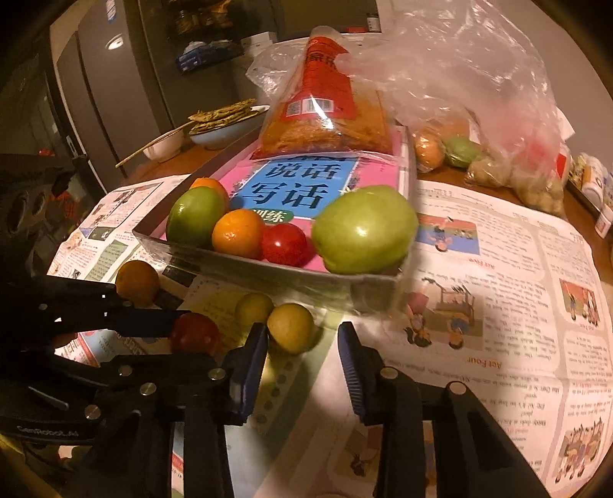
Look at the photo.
How much is the width of the small yellow fruit seen at x=290, y=322?
Approx. 2.2 cm.
how far between the small brown-yellow fruit seen at x=137, y=282 and the small yellow fruit seen at x=290, y=322
Approx. 12.6 cm.
What is the distance between the newspaper seen at x=473, y=280 and the green fruit seen at x=364, y=232, measured point to point?
Approx. 10.5 cm.
